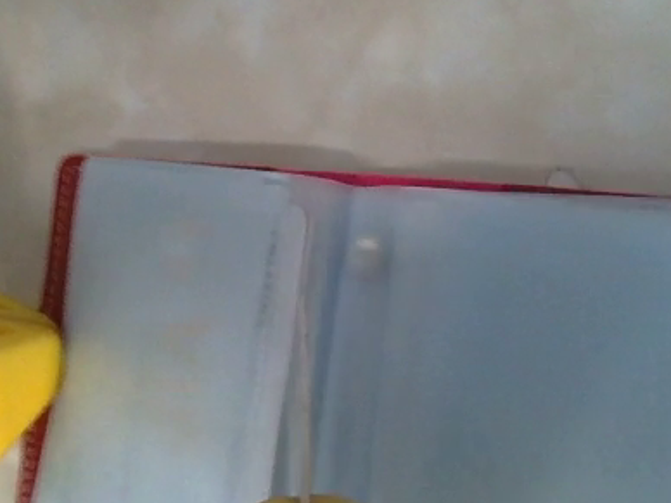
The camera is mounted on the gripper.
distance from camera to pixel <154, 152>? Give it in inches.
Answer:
5.9 in
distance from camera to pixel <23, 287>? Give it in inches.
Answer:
6.4 in
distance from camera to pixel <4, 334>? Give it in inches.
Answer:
5.2 in
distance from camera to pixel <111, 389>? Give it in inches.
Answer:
5.6 in
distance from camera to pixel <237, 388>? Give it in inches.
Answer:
5.1 in
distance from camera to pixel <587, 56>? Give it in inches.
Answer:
4.6 in
